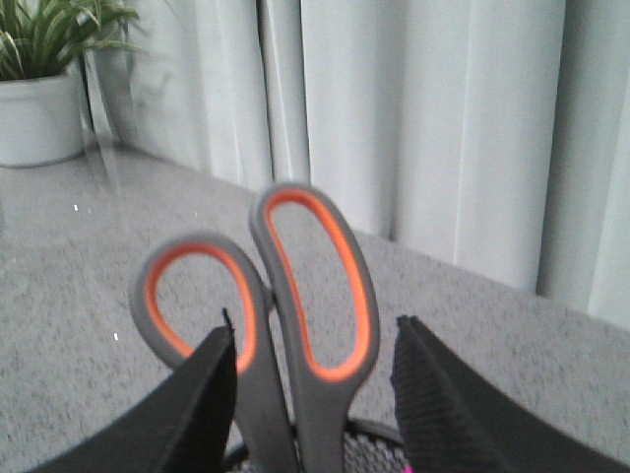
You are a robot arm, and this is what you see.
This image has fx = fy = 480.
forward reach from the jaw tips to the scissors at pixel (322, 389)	1 inch
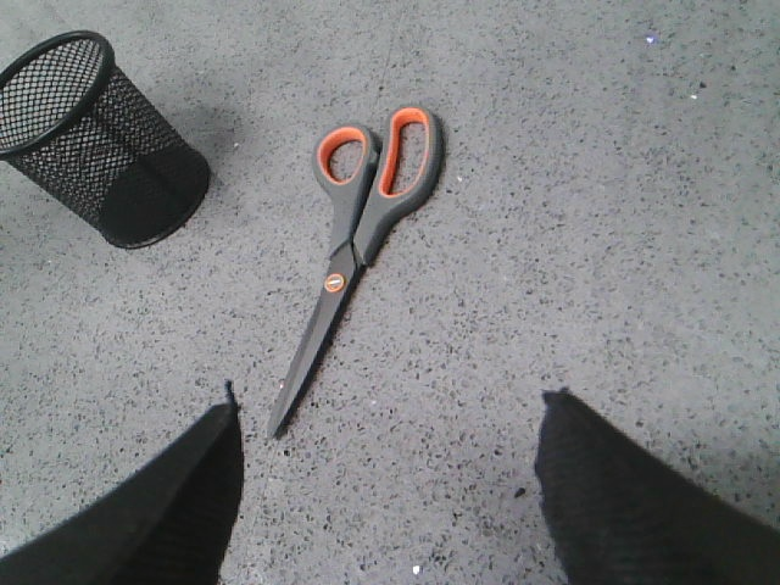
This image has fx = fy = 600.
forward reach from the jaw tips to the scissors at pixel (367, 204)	9 inches
